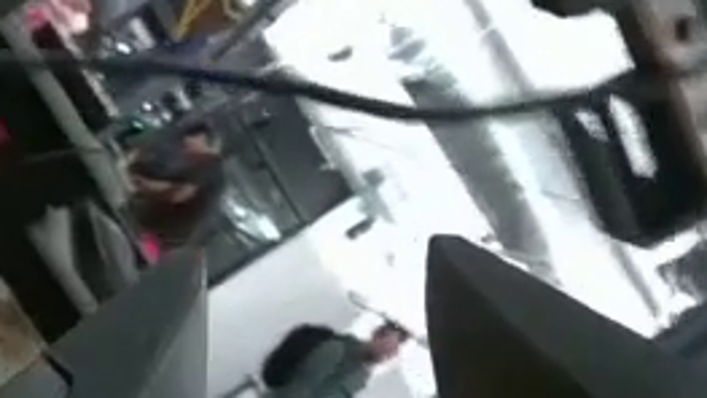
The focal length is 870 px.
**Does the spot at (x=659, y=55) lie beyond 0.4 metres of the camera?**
no

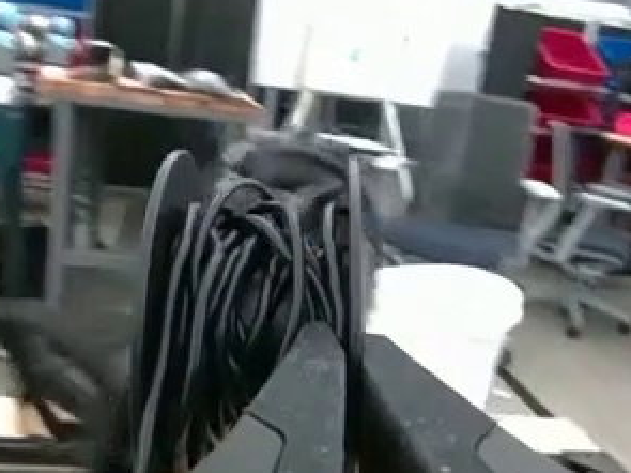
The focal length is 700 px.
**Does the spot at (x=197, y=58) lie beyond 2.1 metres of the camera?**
yes

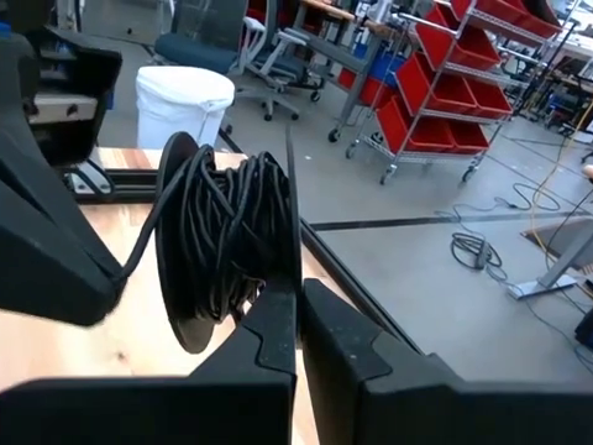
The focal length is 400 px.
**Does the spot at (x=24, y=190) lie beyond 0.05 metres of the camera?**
yes

